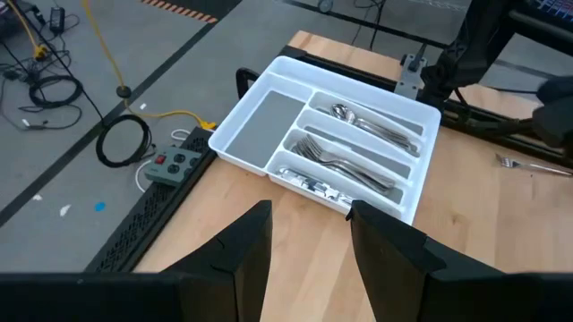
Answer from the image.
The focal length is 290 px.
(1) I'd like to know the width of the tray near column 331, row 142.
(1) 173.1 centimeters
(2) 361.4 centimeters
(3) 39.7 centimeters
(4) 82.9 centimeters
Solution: 3
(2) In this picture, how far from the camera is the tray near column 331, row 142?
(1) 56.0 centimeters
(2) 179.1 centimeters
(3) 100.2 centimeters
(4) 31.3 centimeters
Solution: 1
